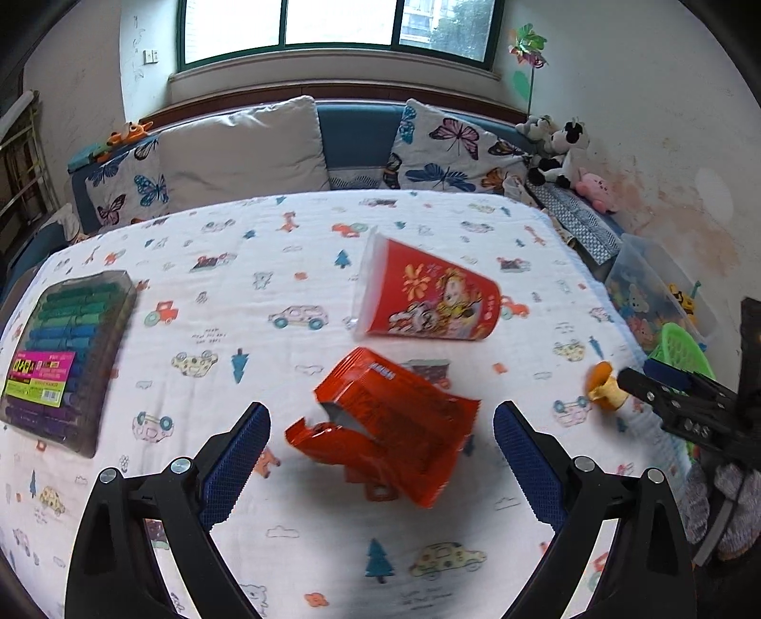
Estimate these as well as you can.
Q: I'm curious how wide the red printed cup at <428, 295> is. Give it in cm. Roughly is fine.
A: 6 centimeters
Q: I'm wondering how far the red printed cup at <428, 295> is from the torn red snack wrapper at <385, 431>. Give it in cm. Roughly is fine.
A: 10 centimeters
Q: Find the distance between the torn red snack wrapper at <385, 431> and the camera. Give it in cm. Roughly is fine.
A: 18 centimeters
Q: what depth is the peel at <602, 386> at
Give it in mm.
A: 214 millimeters
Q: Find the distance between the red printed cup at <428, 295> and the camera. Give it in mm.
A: 210 millimeters
